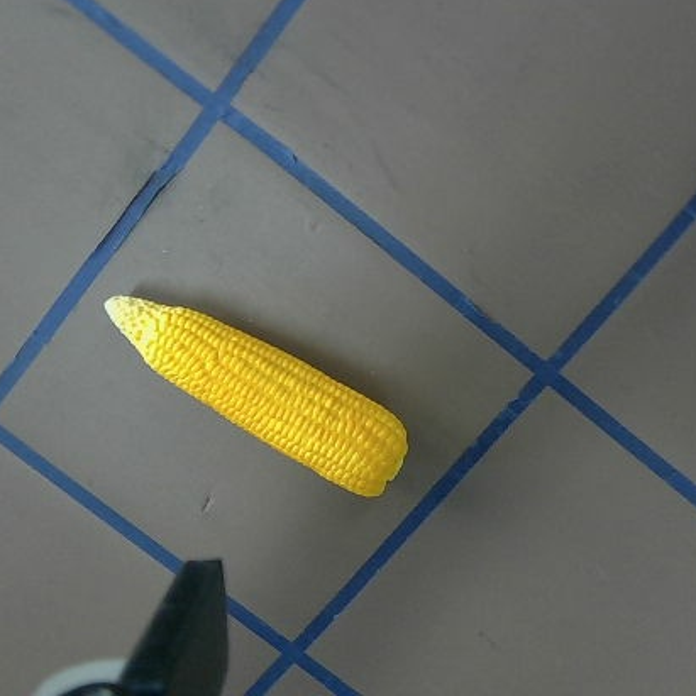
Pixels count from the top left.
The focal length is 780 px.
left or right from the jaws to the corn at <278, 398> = left
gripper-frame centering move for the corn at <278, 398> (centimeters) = 7.6 left; 2.6 down
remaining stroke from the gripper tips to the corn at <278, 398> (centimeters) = 25.4
